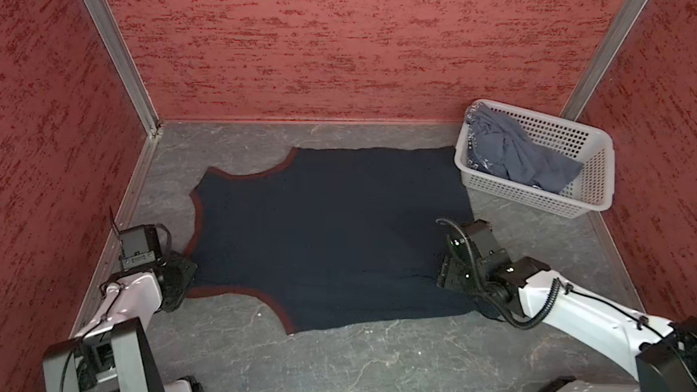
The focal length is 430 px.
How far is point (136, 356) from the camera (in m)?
0.443
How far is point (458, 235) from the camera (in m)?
0.709
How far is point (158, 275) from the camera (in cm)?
64.1
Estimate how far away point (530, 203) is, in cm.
103.2
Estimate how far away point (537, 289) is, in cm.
59.5
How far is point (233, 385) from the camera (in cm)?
80.3
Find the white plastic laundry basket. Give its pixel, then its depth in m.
(537, 159), 1.093 m
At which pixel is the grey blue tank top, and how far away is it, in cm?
(496, 144), 103.7 cm
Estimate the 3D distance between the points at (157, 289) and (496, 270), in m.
0.522
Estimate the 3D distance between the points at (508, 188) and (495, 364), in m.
0.390
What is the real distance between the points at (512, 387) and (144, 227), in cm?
72.8
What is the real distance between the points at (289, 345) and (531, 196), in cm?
63.4
